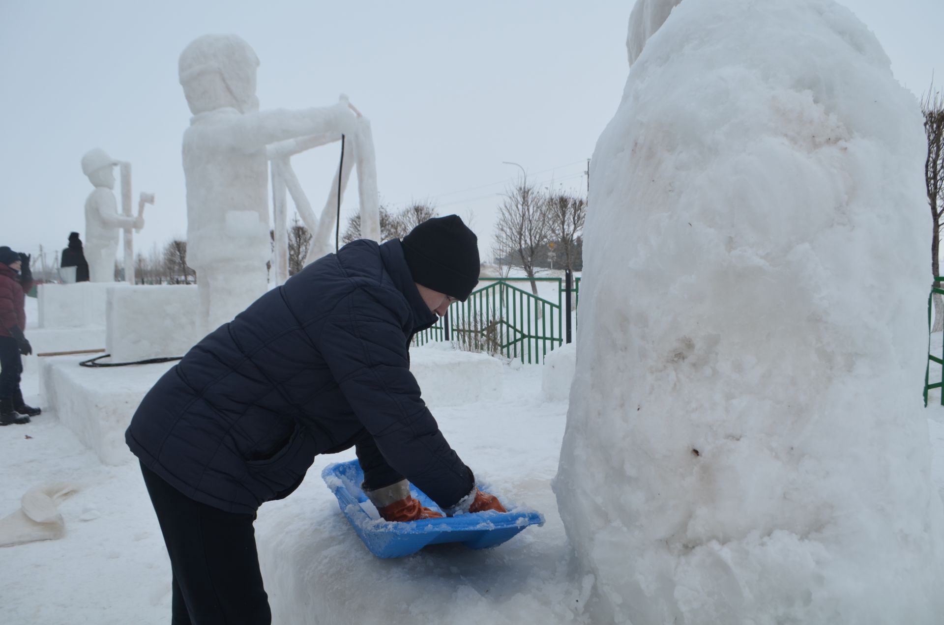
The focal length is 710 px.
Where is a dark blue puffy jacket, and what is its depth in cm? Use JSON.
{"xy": [303, 390], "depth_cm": 171.4}
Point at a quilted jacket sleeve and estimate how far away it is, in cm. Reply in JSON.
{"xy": [390, 394], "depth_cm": 164.8}
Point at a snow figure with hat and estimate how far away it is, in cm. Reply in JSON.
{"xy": [235, 171], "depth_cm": 450.0}
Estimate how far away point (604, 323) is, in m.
1.657
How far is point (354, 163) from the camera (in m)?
4.770
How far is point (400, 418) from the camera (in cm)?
164.9
